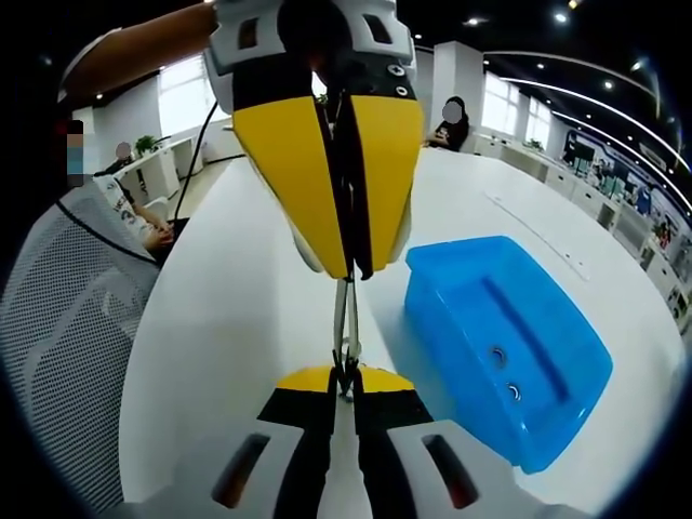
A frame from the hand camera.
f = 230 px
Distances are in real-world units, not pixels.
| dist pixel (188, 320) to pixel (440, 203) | 38.5 centimetres |
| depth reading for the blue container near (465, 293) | 19.5 centimetres |
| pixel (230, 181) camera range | 45.0 centimetres |
